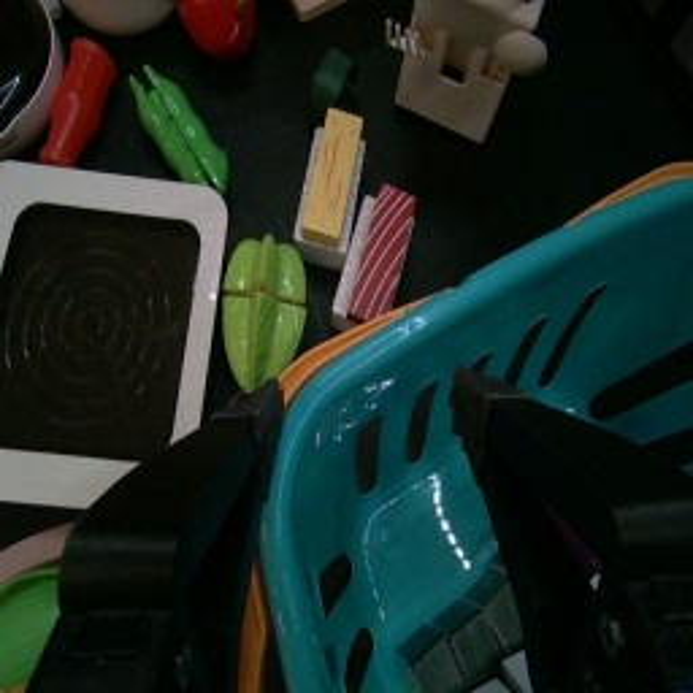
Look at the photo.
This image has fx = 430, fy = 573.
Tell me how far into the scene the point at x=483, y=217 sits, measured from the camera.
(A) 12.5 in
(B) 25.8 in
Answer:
(A)
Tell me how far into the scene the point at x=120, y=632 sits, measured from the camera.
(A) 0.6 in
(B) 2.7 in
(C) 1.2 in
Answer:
(B)
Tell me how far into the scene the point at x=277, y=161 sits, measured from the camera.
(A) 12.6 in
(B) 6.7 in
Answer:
(A)
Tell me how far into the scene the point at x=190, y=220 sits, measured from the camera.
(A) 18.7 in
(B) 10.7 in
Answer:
(B)
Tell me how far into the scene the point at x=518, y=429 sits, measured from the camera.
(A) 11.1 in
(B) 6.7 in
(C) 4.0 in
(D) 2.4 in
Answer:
(C)
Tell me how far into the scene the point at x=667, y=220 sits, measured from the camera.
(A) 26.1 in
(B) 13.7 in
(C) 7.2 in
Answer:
(C)
